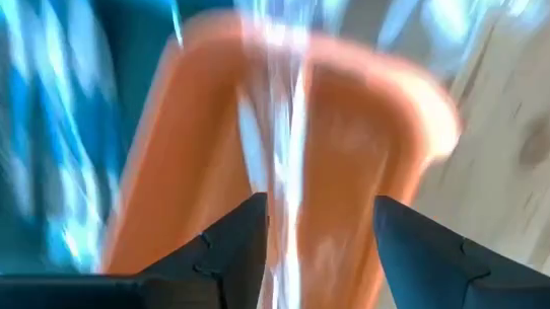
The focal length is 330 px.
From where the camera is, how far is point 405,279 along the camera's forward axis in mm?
81

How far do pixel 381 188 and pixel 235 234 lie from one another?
0.521ft

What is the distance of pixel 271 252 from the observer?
0.214 m

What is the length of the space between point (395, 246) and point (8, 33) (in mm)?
239

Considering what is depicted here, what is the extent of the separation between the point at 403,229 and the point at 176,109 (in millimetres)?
135

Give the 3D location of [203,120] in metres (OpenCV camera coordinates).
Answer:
(-0.043, -0.021, 0.202)

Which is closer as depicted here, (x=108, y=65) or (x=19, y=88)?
(x=19, y=88)

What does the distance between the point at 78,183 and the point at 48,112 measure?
0.049 metres

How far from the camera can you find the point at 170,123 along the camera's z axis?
0.577 ft

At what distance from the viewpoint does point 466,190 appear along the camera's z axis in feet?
0.708

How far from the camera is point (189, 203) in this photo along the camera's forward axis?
0.731 feet

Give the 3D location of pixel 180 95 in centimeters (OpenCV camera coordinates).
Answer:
(-4.9, -3.1, 17.5)

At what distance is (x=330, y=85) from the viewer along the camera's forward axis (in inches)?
7.41

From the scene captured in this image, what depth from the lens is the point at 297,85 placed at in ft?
0.644

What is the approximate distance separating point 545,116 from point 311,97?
15.9cm

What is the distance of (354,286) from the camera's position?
21.1 centimetres

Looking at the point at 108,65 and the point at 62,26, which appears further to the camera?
the point at 108,65

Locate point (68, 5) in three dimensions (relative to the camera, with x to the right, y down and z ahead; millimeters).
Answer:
(-126, -91, 206)

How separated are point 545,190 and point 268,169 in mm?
185

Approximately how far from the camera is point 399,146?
0.677ft

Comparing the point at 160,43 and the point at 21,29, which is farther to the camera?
the point at 160,43
